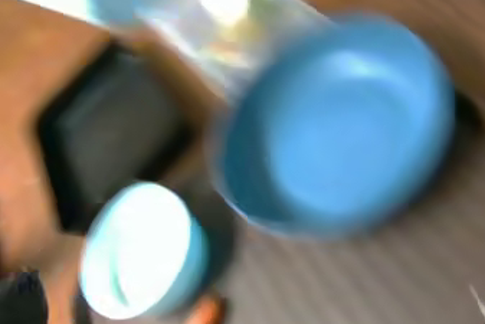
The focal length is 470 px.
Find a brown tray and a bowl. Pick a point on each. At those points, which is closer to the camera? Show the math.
Brown tray: at (354, 321), depth: about 33.4 cm
Bowl: at (336, 133), depth: about 42.4 cm
Depths: 33.4 < 42.4
Closer to the camera: brown tray
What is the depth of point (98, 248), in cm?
46.0
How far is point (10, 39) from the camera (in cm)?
92.5
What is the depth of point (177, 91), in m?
0.588
